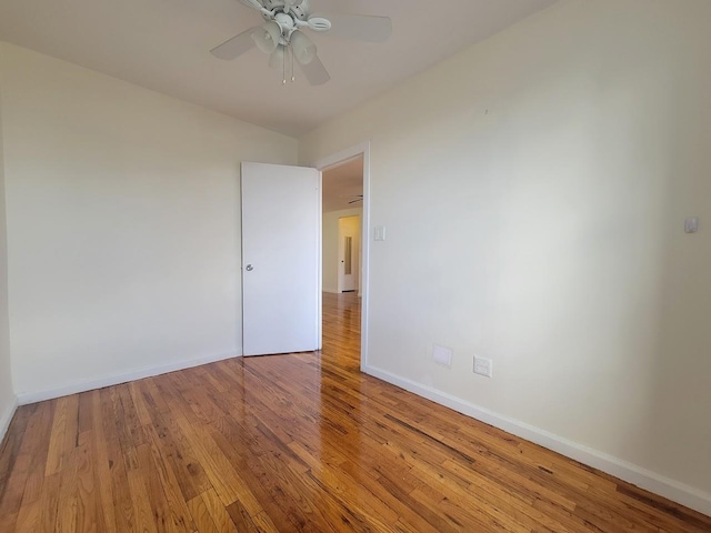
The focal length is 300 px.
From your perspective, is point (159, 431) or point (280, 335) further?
point (280, 335)

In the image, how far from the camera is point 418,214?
2.33 m

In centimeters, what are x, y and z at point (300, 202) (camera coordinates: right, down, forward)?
(-60, -70, 327)

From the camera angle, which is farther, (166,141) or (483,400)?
(166,141)

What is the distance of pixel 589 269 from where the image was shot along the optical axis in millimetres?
1545

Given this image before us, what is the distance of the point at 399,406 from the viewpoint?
7.08 ft

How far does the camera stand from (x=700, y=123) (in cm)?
127

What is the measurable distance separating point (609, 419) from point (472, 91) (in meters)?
2.06

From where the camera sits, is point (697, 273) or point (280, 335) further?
point (280, 335)

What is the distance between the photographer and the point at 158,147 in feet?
8.70

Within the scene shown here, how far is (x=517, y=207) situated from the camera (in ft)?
5.89

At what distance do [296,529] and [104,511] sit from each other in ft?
2.73

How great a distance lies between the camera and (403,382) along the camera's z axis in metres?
2.46

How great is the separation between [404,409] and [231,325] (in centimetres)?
200

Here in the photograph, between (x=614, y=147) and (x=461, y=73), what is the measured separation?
3.55 ft

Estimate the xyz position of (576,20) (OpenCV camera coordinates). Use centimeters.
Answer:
(115, -129, 156)

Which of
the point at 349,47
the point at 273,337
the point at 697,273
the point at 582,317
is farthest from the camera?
the point at 273,337

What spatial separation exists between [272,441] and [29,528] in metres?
0.98

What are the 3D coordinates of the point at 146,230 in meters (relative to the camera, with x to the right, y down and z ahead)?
(-1.83, -0.32, 2.60)

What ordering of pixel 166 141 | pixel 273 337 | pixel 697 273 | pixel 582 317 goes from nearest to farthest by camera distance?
pixel 697 273 → pixel 582 317 → pixel 166 141 → pixel 273 337

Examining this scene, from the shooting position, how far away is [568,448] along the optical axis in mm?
1624

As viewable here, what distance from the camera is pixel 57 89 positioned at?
7.18 ft

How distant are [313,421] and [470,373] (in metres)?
1.10
